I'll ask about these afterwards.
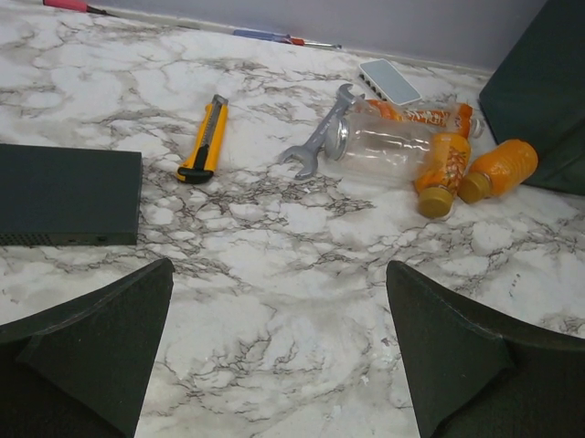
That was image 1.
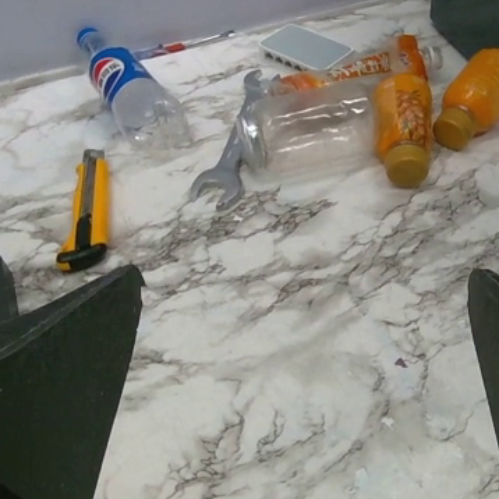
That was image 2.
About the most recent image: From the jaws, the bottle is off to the left as seen in the photo.
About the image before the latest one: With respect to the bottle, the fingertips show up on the left side of the frame.
